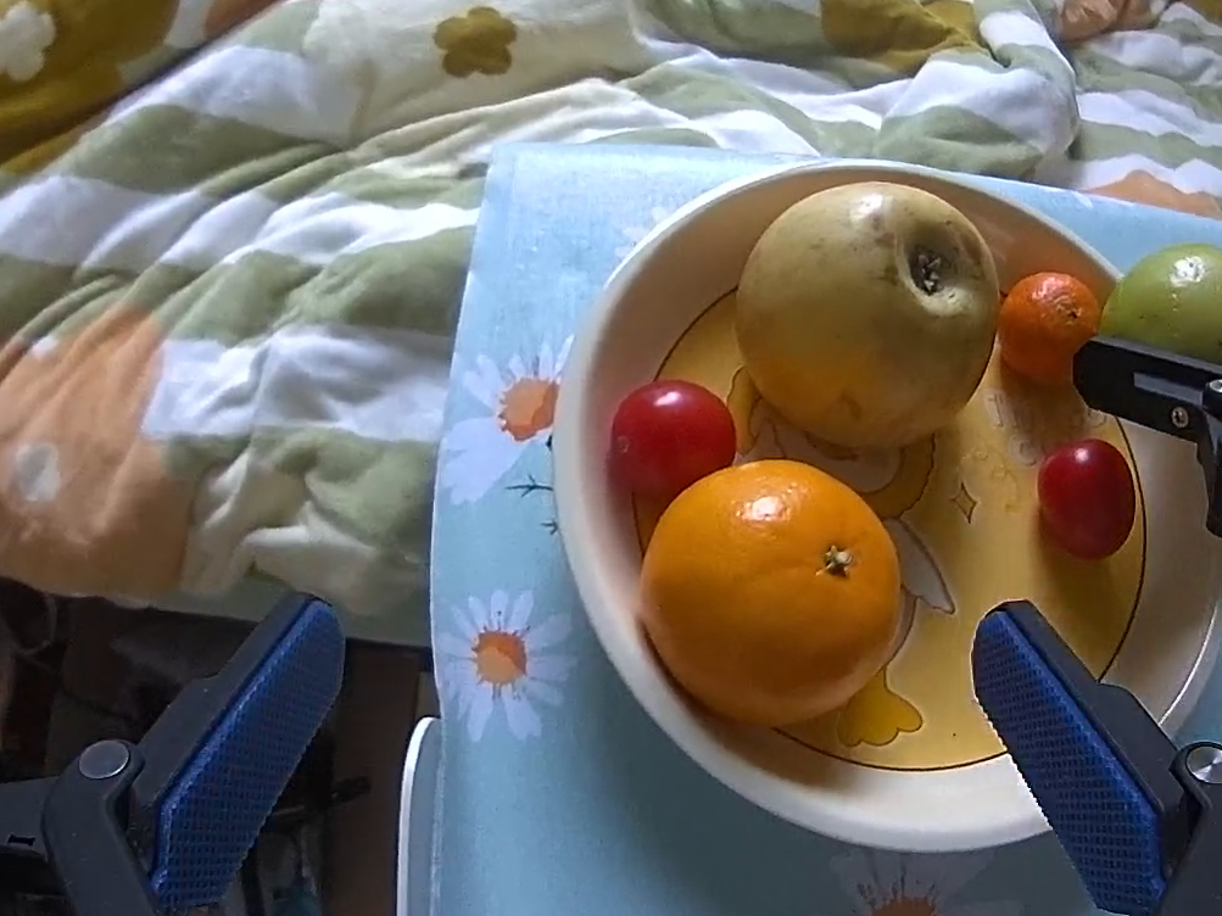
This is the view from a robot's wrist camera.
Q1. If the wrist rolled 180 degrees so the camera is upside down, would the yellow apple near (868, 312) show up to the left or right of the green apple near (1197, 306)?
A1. right

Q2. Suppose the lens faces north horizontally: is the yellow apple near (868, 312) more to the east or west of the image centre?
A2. east

